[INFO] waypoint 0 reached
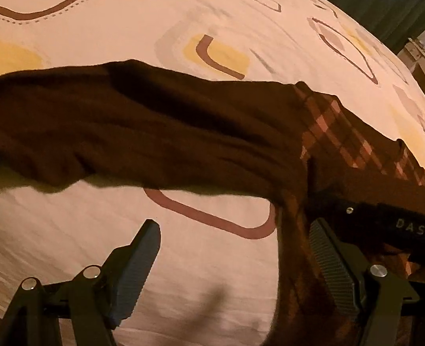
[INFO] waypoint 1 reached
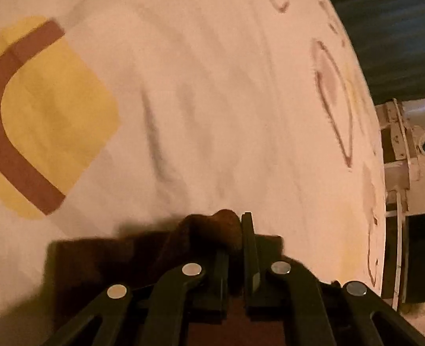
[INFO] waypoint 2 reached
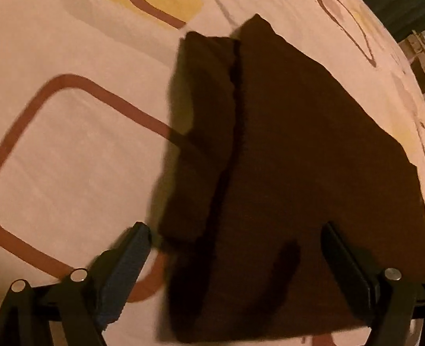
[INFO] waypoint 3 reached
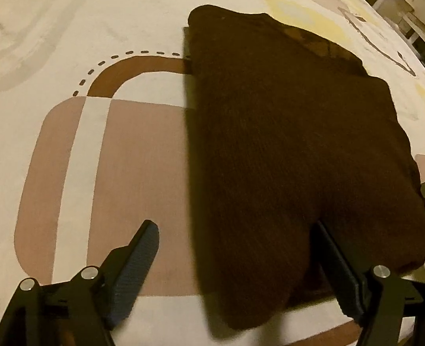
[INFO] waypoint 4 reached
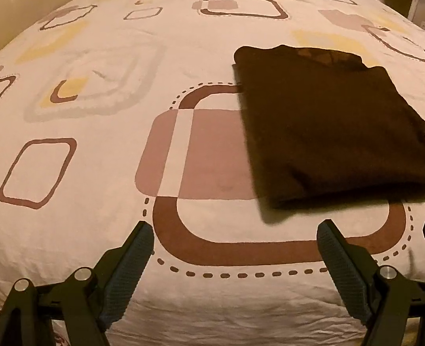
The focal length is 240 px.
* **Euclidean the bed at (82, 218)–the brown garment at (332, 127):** 9 in.
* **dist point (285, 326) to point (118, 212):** 6 in.
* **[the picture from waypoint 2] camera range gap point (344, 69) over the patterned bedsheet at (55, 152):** 8 in.
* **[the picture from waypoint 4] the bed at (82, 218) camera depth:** 8 in.
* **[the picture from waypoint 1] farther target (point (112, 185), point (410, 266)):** Point (410, 266).
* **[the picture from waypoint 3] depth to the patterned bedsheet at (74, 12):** 7 in.
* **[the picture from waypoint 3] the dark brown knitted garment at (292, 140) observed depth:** 5 in.
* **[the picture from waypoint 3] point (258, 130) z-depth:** 5 in.
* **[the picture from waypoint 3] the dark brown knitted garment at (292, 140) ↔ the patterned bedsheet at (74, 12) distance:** 10 in.
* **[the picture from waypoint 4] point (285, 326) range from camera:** 6 in.
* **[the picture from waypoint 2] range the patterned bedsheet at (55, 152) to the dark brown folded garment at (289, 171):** 5 in.
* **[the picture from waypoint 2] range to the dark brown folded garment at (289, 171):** 6 in.
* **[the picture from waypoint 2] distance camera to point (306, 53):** 10 in.
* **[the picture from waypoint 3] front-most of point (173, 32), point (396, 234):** Point (396, 234).
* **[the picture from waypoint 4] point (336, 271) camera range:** 3 in.
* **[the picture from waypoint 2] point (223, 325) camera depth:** 4 in.
